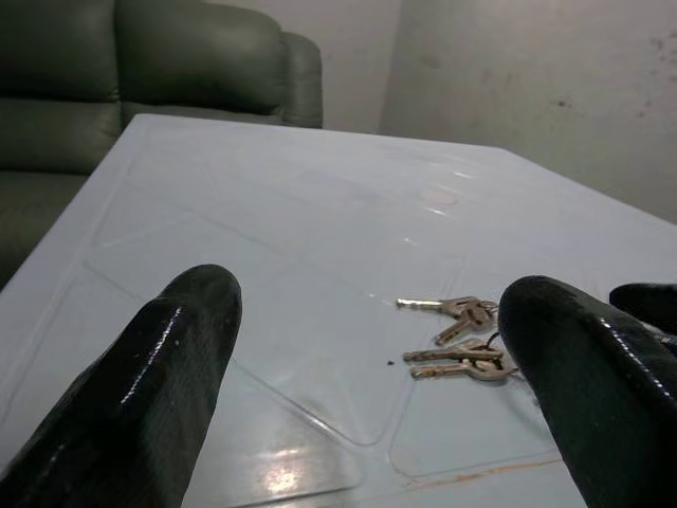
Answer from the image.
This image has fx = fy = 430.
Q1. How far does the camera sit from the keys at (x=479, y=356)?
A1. 9.4 inches or so.

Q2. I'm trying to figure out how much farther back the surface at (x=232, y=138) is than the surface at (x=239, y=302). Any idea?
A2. Looks like 23.0 inches.

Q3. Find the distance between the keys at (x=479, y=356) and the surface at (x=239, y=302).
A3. roughly 6.9 inches

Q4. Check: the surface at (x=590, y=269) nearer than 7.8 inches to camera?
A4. no

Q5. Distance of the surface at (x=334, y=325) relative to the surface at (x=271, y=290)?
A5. My estimate is 2.0 inches.

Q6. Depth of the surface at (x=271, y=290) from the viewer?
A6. Close to 10.9 inches.

